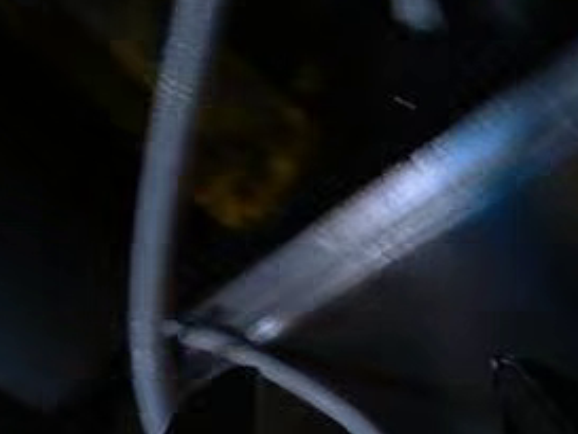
Who's closer to the camera, the spot at x=369, y=358 or the spot at x=515, y=34?
Answer: It looks like the spot at x=515, y=34 is nearer.
How much distance lies between the spot at x=388, y=295 and the spot at x=473, y=5, point to point? I need it in mm.
Answer: Estimated: 139 mm.
How far off is the spot at x=426, y=128 from whoever took this picture? I need it in mm.
Answer: The spot at x=426, y=128 sits about 385 mm away.
The spot at x=473, y=5 closer than 220 mm to the lens? Answer yes or no.
Answer: no
Depth of the spot at x=303, y=299 from the viewer? I need it in mm.
Answer: Roughly 413 mm from the viewpoint.
Range to the spot at x=388, y=295? I need it in mm.
Answer: Estimated at 406 mm.
Kindly provide the distance between the spot at x=426, y=128 and the spot at x=303, y=299. I need it in mm.
Answer: It comes to 100 mm.
